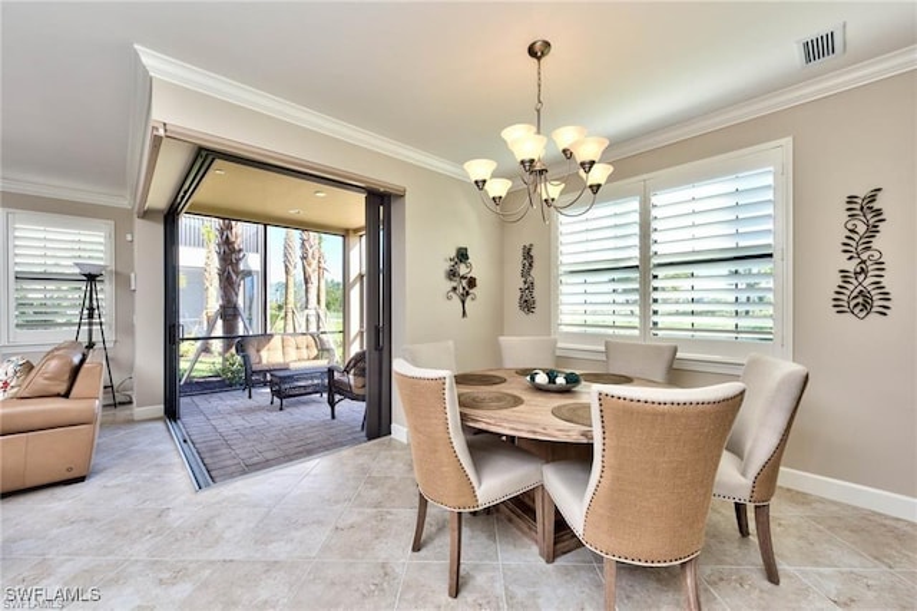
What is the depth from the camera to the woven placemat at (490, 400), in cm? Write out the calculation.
Opposite edges: (458, 399), (523, 401)
True span across the view ≈ 35.3 cm
Span in the image = √((523 − 458)² + (401 − 399)²) = 65 px
Focal length ≈ 370 px
Distance from the camera = focal length × true span / span in the image = 370 × 35.3 / 65 = 200.9 cm
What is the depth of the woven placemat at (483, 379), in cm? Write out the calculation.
Opposite edges: (454, 378), (506, 380)
True span across the view ≈ 34.9 cm
Span in the image = √((506 − 454)² + (380 − 378)²) = 52 px
Distance from the camera = focal length × true span / span in the image = 370 × 34.9 / 52 = 248.3 cm
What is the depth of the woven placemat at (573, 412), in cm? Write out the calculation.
Opposite edges: (552, 414), (591, 414)
True span across the view ≈ 18.5 cm
Span in the image = 591 − 552 = 39 px
Distance from the camera = focal length × true span / span in the image = 370 × 18.5 / 39 = 175.5 cm
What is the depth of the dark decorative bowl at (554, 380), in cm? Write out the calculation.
Opposite edges: (526, 378), (581, 383)
True span across the view ≈ 32.6 cm
Span in the image = √((581 − 526)² + (383 − 378)²) = 55 px
Distance from the camera = focal length × true span / span in the image = 370 × 32.6 / 55 = 219.3 cm
